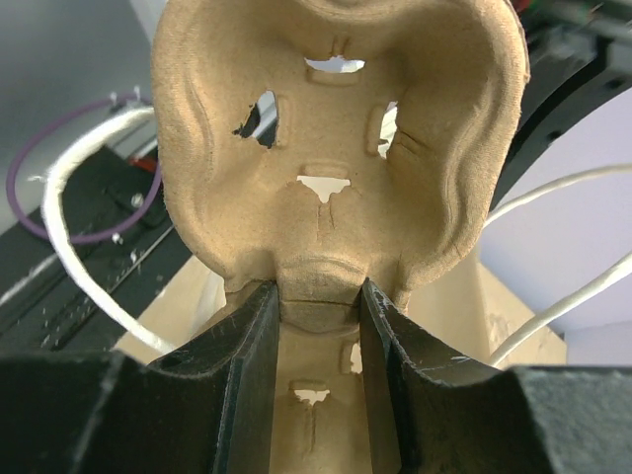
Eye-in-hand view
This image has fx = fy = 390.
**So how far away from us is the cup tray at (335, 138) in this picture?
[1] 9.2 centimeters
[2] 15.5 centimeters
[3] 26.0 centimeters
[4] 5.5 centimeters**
[2]

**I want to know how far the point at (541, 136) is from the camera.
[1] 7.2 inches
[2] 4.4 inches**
[1]

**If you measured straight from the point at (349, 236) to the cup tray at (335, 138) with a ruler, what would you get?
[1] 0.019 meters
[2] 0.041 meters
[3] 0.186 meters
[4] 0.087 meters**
[2]

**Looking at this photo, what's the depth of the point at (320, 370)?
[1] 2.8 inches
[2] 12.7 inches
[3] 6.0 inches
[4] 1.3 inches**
[3]

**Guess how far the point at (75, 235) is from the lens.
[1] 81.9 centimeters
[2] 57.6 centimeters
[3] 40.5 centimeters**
[3]

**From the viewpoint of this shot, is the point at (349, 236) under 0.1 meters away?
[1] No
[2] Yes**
[1]

